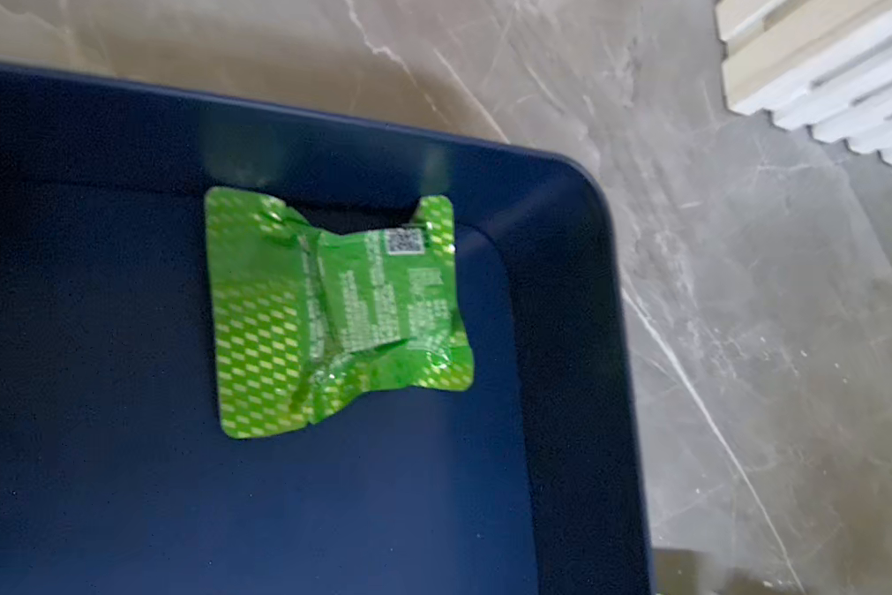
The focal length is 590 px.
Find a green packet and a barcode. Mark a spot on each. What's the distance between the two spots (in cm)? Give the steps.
Green packet: pixel (334, 308), depth ≈ 18.1 cm
Barcode: pixel (405, 242), depth ≈ 19.4 cm
Gap in the image plane ≈ 3.1 cm
Depth gap = 19.4 - 18.1 = 1.3 cm
Total distance = √(gap in the image plane² + depth gap²) = √(3.1² + 1.3²) = 3.4 cm
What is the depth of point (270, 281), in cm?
17.8
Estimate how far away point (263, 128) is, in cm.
14.9
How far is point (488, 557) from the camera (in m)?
0.212
